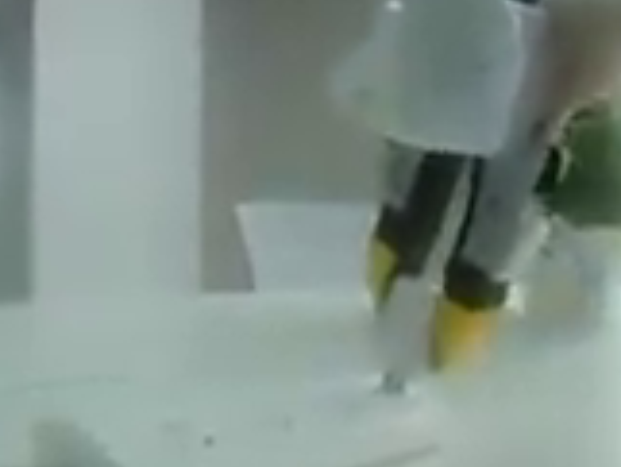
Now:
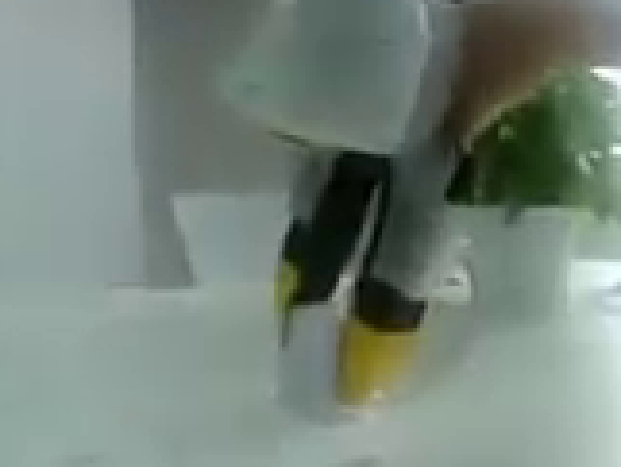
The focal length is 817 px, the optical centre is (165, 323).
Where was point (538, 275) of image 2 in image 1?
[592, 294]
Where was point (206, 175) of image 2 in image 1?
[268, 185]
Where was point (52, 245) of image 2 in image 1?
[112, 246]
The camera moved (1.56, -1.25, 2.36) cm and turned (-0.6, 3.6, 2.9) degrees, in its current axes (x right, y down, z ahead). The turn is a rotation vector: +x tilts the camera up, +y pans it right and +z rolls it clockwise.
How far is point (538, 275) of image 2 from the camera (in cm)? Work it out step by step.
Match in image 1: (592, 294)
Lens distortion: too large to triangulate
Depth ~ 91.3 cm
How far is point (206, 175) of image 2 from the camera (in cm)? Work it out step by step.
Match in image 1: (268, 185)
Lens distortion: small
Without the rotation = (268, 185) rotated by (0.6, -3.6, -2.9) degrees = (209, 173)
Parallax in x = 209 - 206 = 3 px, too small to triangulate
Depth ~ 358.2 cm
